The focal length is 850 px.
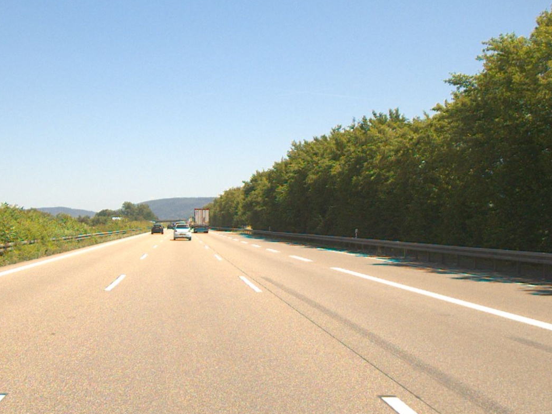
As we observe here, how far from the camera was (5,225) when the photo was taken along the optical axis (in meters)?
33.4

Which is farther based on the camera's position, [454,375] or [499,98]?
[499,98]

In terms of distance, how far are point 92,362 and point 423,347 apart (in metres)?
4.22

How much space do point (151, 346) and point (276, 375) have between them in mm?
2382

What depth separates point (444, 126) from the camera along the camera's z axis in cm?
4134

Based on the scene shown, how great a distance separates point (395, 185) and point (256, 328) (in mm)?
40977

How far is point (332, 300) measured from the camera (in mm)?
17294

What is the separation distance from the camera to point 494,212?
36762 mm

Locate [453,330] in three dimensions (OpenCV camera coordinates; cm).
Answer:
(254, 170, 1252)

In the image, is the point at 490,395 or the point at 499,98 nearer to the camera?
the point at 490,395

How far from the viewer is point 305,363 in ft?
30.7

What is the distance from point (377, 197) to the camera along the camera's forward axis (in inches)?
2188

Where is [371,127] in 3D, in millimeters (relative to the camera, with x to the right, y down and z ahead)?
(6482, -5155, 59035)

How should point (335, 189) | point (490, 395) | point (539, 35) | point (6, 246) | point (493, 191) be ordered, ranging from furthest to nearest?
point (335, 189), point (493, 191), point (6, 246), point (539, 35), point (490, 395)

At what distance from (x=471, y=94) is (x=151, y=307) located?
75.7 feet

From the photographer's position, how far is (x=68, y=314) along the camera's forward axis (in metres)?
14.0

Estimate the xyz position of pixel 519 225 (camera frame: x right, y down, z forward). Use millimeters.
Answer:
(9489, 697, 34334)

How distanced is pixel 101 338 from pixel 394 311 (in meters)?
6.00

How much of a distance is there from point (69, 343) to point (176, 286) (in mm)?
9629

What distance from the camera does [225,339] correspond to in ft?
36.8

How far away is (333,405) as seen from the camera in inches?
285

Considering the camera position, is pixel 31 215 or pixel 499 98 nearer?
pixel 499 98

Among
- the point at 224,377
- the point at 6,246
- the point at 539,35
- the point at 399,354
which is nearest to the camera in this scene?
the point at 224,377
